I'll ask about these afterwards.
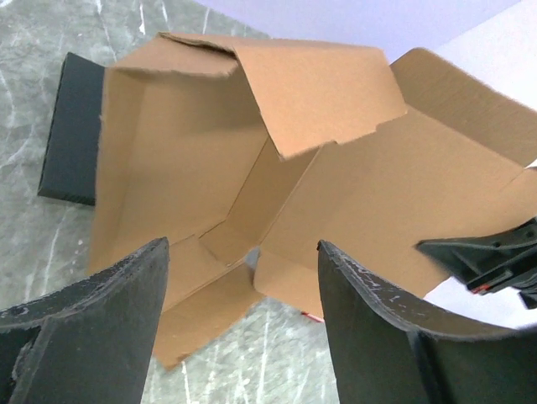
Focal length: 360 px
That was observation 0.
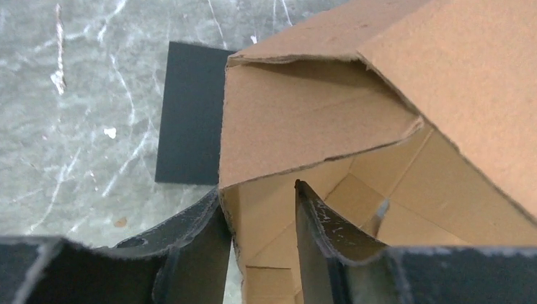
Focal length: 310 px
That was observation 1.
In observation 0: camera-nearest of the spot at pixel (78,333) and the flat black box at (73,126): The spot at pixel (78,333).
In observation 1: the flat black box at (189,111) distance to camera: 345mm.
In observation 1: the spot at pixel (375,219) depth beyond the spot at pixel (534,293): 317mm.
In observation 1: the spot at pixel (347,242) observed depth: 75mm.
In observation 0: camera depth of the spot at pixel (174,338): 381mm.
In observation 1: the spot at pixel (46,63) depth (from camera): 340mm.
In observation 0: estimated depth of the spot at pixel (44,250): 337mm.
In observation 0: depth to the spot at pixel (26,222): 333mm.
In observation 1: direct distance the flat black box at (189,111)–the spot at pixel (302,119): 259mm.
